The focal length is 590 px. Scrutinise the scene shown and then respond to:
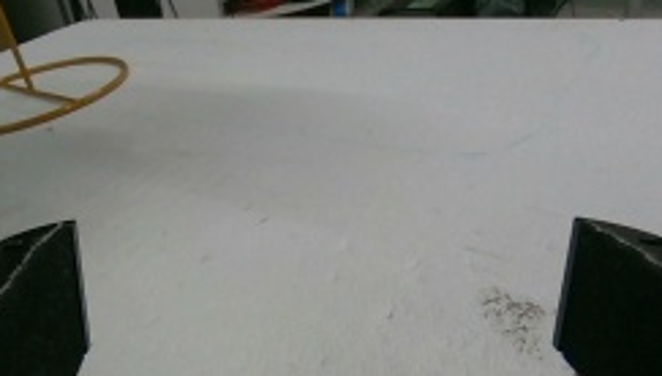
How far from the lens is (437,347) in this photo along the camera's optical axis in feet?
0.592

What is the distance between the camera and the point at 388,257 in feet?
0.728

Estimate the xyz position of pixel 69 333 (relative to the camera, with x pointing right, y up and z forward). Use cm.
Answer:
(-4.3, -2.4, 9.2)

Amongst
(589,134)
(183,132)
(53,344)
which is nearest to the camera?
(53,344)

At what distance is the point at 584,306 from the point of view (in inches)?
3.95

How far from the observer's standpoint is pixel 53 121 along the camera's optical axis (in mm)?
405

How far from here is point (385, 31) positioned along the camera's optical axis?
46.2 centimetres

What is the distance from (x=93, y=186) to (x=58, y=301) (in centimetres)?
23.5

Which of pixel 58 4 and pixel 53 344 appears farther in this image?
pixel 58 4

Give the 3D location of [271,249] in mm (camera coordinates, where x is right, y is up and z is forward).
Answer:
(-24, -25, 235)

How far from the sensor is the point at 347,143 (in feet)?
1.015

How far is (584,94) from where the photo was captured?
32.0cm

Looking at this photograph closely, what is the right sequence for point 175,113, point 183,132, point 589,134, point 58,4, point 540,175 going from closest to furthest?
point 540,175 < point 589,134 < point 183,132 < point 175,113 < point 58,4

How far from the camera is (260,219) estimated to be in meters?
0.257

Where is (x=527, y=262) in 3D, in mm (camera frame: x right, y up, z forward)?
(66, -26, 211)

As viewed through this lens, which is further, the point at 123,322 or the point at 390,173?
the point at 390,173

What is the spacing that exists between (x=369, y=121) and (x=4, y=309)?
27.1 cm

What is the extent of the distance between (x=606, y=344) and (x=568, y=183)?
0.166 metres

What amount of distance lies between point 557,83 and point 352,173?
0.431ft

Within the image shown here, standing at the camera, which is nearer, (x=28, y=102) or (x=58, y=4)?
(x=28, y=102)

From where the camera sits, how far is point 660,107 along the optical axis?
297 millimetres

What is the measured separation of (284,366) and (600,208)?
0.134m

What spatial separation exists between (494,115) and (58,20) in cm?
233.0
